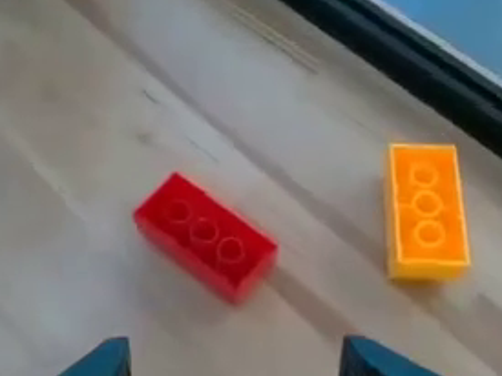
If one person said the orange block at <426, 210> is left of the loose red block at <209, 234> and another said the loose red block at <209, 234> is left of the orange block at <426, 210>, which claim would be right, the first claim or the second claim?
The second claim.

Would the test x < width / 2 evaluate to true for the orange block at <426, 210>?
No.

